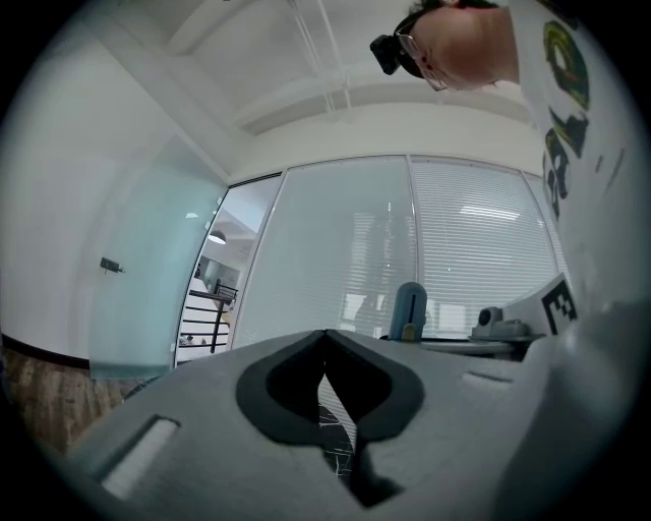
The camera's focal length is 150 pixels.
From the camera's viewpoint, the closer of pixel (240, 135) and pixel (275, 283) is pixel (275, 283).
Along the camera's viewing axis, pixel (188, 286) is 136.8cm out.
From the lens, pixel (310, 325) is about 82.6cm away.
